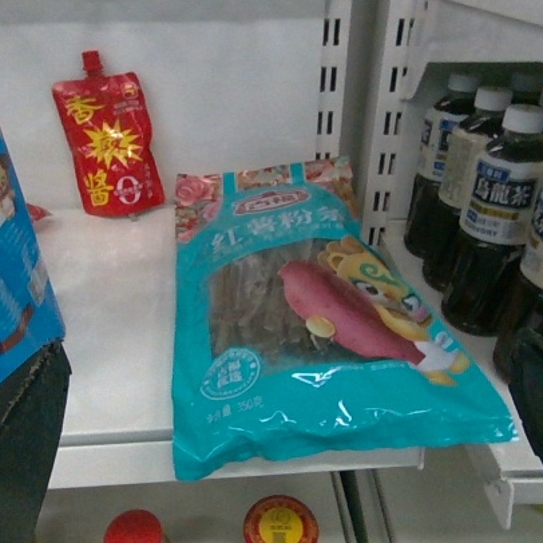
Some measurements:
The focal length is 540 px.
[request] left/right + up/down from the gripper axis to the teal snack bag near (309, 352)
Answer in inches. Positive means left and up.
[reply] (-1.6, -6.6)
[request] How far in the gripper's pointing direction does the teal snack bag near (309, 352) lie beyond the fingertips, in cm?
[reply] 19.1
